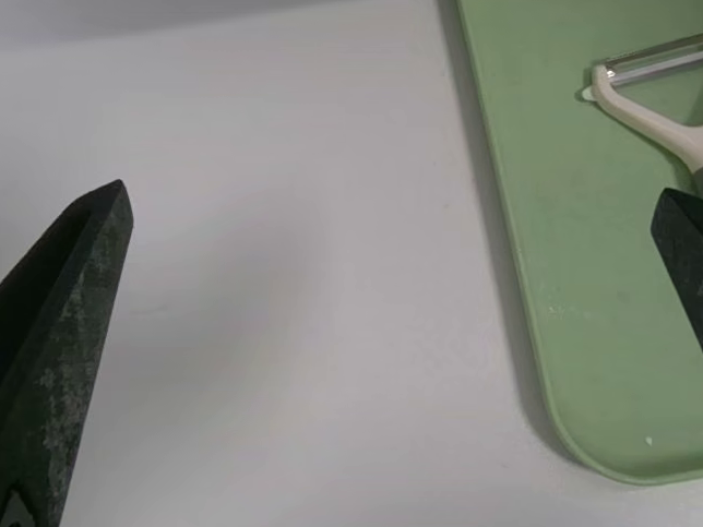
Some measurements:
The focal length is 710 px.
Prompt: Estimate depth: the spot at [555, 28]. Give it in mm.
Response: 312 millimeters

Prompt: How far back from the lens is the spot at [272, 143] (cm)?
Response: 30.5 centimeters

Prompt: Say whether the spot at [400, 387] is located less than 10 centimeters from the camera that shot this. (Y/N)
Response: N

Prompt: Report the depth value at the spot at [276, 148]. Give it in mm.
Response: 304 millimeters

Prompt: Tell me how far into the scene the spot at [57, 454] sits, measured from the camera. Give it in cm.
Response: 8.8 centimeters

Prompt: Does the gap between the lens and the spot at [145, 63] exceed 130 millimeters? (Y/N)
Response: Y

